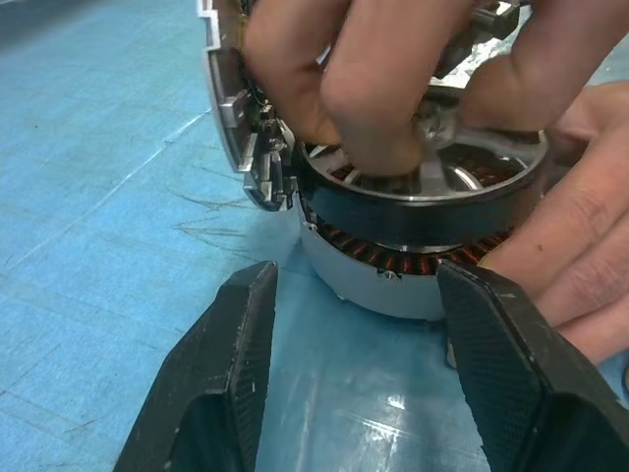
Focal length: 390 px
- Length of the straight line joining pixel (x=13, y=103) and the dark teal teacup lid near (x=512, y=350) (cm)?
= no dark teal teacup lid in this image
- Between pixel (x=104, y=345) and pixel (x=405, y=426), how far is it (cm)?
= 11.6
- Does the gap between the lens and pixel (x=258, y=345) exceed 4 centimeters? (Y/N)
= Y
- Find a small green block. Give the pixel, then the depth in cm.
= small green block not visible
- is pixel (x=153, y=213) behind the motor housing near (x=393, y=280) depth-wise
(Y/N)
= Y
